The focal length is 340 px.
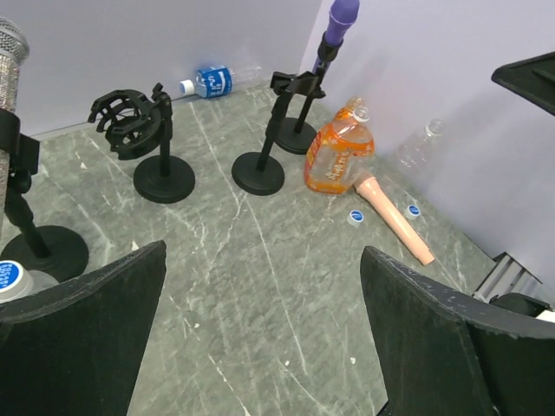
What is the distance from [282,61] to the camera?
92.6 cm

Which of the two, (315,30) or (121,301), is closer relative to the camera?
(121,301)

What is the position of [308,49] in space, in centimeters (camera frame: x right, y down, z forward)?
(8.8, -44.2, 93.0)

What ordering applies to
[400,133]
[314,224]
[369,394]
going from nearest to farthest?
[369,394] → [314,224] → [400,133]

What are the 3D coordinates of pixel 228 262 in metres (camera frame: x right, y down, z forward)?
(-0.080, 0.087, 0.567)

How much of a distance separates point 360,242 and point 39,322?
636 millimetres

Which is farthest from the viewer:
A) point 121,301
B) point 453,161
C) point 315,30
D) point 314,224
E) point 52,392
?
point 315,30

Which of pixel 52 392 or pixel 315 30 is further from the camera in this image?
pixel 315 30

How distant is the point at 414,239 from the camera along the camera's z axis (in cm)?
67.1

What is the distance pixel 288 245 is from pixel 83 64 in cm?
48.9

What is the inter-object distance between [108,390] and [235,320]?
429 millimetres

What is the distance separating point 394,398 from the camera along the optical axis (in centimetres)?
10.5

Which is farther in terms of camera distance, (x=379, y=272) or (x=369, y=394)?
(x=369, y=394)

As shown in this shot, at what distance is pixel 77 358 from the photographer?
0.274 feet

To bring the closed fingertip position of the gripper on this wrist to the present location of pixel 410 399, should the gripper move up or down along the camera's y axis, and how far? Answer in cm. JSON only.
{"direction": "down", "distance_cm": 3.5}

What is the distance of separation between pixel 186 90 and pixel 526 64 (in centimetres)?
63.5

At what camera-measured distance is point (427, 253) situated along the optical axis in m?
0.661

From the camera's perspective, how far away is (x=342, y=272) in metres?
0.612

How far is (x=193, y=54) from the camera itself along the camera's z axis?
740 mm

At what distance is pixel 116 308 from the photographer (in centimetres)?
10.3

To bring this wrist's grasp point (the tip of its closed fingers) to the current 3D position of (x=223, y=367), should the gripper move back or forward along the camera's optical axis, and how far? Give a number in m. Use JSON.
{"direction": "forward", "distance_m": 0.320}

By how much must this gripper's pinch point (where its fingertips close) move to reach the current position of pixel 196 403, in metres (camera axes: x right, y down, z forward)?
(-0.097, 0.232, 0.286)

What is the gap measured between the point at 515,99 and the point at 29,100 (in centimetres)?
87.4

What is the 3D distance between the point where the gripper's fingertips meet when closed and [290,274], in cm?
44.5

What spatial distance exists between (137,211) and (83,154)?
0.534 ft

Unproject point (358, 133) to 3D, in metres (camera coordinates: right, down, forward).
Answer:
(0.149, -0.138, 0.614)

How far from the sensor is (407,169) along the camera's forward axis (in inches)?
26.77
